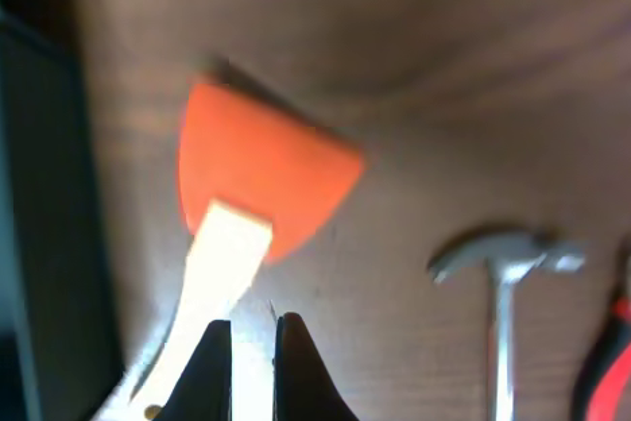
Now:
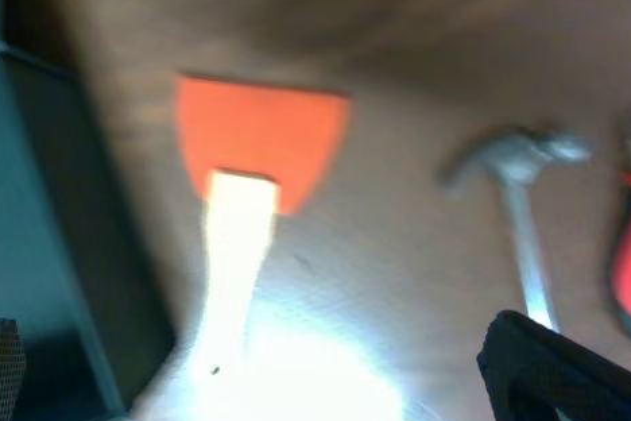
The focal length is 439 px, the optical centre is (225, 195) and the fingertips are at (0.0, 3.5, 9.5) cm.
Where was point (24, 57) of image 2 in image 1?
[21, 29]
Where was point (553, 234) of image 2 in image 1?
[529, 338]
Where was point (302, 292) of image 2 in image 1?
[267, 346]
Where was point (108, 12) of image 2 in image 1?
[127, 0]
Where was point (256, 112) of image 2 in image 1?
[268, 146]
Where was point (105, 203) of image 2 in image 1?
[83, 209]
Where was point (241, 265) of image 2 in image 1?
[211, 305]
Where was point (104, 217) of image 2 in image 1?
[77, 227]
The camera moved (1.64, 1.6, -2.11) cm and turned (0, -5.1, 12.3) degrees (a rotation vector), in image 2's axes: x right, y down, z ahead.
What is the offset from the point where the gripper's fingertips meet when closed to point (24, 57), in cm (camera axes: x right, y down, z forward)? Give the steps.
Match in image 1: (21, 29)
Lens distortion: small
Without the rotation = (21, 29) rotated by (0, 5.1, -12.3) degrees = (38, 77)
Disparity in y = 77 - 57 = 20 px
Pixels from centre = 77 - 195 = -118 px
Depth = (focal length * move down - pixels from centre * move ahead) / disparity = (439 * 1.6 - (-118) * (-2.11)) / 20 = (702.4 - 248.98) / 20 = 453.42 / 20 = 22.7 cm
Right of the camera = (x - centre x) * depth / focal length = (24 - 225) * 22.7 / 439 = -10.4 cm
Down from the camera = (y - centre y) * depth / focal length = (57 - 195) * 22.7 / 439 = -7.1 cm
Offset = (right, down, depth) - fingertips = (-10.4, -7.1, 22.7) - (0.0, 3.5, 9.5) = (-10.4, -10.6, 13.2) cm
Between the fingers? no
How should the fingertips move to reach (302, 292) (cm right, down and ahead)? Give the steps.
Match in image 1: (267, 346)
Lens distortion: small
Without the rotation = (267, 346) rotated by (0, 5.1, -12.3) degrees = (338, 332)
Disparity in y = 332 - 292 = 40 px
Pixels from centre = 332 - 195 = 137 px
Depth = (focal length * move down - pixels from centre * move ahead) / disparity = (439 * 1.6 - 137 * (-2.11)) / 40 = (702.4 - (-289.07)) / 40 = 991.47 / 40 = 24.8 cm
Right of the camera = (x - centre x) * depth / focal length = (302 - 225) * 24.8 / 439 = 4.3 cm
Down from the camera = (y - centre y) * depth / focal length = (292 - 195) * 24.8 / 439 = 5.5 cm
Offset = (right, down, depth) - fingertips = (4.3, 5.5, 24.8) - (0.0, 3.5, 9.5) = (4.3, 2.0, 15.3) cm
Between the fingers? no
